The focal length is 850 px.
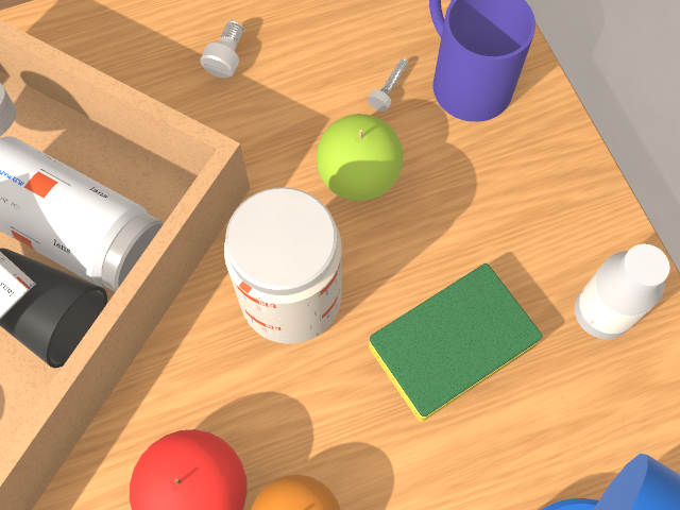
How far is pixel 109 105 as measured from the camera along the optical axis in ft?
2.19

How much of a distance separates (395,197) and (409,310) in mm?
109

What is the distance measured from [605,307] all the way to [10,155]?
0.45m

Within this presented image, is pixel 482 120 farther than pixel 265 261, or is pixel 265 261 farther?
pixel 482 120

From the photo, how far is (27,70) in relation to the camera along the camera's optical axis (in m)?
0.70

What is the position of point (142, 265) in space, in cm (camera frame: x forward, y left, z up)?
(59.3, 13.8, -0.7)

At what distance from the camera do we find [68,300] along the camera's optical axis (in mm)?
591

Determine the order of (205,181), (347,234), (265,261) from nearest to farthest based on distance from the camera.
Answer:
(265,261), (205,181), (347,234)

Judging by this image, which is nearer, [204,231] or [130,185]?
[204,231]

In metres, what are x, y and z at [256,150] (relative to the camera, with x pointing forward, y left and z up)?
(0.712, 0.070, 0.088)

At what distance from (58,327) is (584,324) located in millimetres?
400

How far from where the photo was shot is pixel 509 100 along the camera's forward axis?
71.6 cm

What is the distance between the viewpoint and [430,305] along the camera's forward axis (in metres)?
0.63

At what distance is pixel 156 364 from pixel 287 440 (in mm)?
115

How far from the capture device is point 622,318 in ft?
1.98

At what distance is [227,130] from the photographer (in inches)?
28.30

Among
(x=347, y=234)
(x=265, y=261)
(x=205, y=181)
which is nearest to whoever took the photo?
(x=265, y=261)

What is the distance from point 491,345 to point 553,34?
0.39 metres

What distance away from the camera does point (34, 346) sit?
59.5 cm

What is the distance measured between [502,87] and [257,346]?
0.28 meters

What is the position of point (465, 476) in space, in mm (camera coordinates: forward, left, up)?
(612, -91, -160)

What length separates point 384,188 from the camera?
2.163 feet
